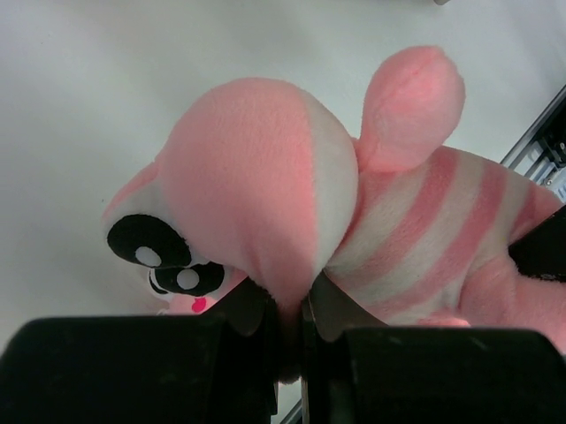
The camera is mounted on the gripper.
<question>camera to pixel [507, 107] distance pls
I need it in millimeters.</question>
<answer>478 mm</answer>
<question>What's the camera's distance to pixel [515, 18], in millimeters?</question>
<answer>473 mm</answer>
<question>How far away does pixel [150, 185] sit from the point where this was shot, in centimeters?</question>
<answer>10.8 cm</answer>
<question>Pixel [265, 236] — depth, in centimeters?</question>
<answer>9.1 cm</answer>
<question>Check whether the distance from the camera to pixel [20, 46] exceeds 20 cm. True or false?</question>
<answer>true</answer>
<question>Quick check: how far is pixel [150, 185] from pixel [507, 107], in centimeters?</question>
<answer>52.8 cm</answer>
